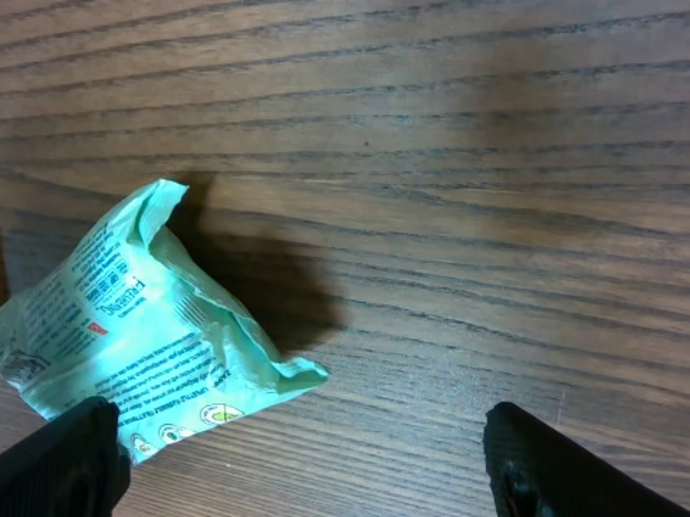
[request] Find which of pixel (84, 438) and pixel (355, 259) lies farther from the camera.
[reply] Pixel (355, 259)
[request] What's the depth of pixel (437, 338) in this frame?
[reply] 6 inches
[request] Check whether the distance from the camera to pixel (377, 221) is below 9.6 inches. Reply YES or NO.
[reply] YES
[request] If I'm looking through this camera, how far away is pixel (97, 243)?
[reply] 5 inches
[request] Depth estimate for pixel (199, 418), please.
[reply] 5 inches
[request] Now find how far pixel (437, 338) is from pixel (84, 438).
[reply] 4 inches
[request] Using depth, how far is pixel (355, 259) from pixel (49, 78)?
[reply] 4 inches
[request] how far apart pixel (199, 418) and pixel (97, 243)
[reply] 2 inches
